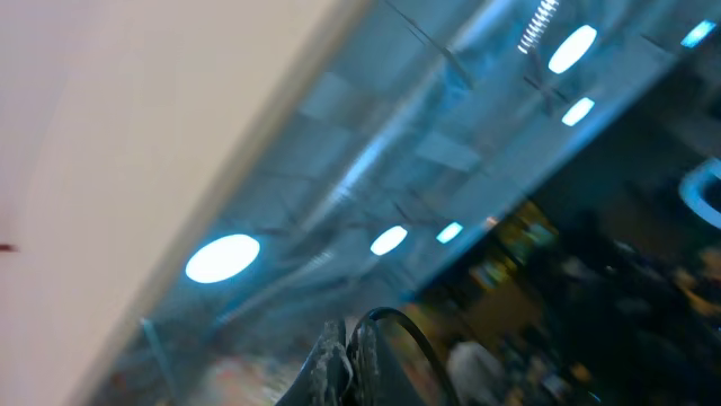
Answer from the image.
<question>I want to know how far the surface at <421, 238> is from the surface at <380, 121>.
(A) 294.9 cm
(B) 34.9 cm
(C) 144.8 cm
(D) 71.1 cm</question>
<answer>C</answer>
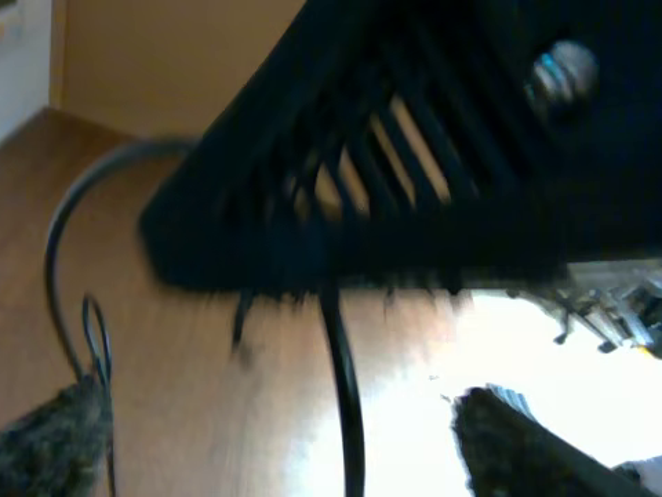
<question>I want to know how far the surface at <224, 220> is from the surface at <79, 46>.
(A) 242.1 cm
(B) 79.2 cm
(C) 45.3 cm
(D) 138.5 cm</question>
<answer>B</answer>
